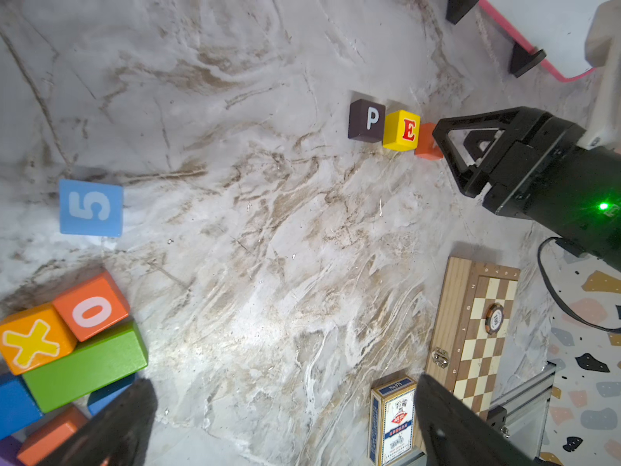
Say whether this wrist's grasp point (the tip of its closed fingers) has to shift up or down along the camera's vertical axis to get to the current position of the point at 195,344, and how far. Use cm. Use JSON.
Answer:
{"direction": "down", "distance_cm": 2.9}

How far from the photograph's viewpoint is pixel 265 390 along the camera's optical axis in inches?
9.20

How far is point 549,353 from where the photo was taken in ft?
2.017

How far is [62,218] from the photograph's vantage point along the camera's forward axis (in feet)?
0.442

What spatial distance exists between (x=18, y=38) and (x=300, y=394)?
1.035 feet

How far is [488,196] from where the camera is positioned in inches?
8.56

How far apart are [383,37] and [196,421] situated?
36.1 centimetres

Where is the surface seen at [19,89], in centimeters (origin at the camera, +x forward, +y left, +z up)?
(13.1, 16.1, 7.4)

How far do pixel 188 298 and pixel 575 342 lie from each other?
0.763m

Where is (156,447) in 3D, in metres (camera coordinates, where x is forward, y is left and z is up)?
(0.187, 0.120, -0.157)

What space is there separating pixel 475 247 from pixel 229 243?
346mm

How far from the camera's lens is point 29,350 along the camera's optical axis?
0.129 metres

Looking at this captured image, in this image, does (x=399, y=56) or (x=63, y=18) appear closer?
(x=63, y=18)

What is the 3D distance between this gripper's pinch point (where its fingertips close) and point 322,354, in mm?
185

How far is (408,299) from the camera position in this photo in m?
0.326

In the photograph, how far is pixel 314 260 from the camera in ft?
0.811

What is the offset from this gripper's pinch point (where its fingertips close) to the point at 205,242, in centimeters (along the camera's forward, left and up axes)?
(10.0, 7.1, 4.7)

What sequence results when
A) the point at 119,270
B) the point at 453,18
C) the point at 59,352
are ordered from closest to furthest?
1. the point at 59,352
2. the point at 119,270
3. the point at 453,18

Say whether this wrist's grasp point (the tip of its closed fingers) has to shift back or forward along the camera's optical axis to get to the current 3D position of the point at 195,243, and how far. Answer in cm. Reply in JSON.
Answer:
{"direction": "forward", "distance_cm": 9.6}

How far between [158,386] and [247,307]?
85mm

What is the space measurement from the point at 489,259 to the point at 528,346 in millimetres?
243

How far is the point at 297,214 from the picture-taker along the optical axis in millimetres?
233

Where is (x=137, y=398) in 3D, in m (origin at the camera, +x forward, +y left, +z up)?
(0.078, 0.056, -0.050)

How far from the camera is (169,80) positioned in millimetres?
170

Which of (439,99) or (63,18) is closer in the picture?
(63,18)

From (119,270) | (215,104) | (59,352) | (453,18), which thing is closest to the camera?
(59,352)

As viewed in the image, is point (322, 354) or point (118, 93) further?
point (322, 354)
